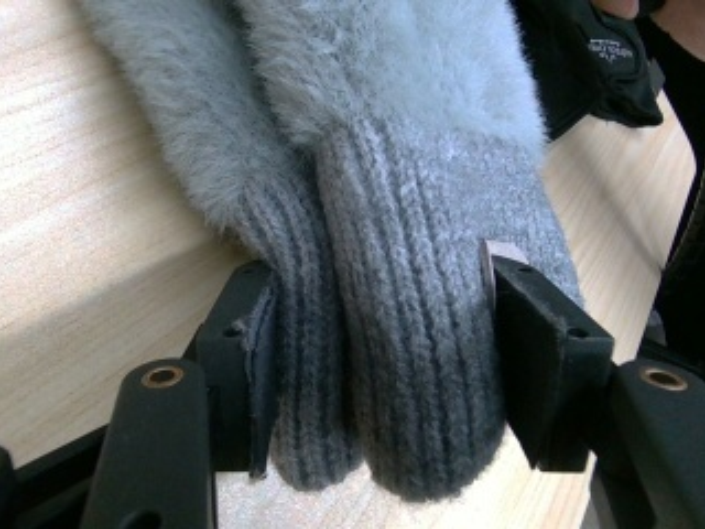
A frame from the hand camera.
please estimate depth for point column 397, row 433 3.2 inches.
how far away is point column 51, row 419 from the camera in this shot 3.5 inches.
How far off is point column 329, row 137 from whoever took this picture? 3.5 inches.
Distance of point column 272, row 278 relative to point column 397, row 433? 1.4 inches.
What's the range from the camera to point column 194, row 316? 4.4 inches.
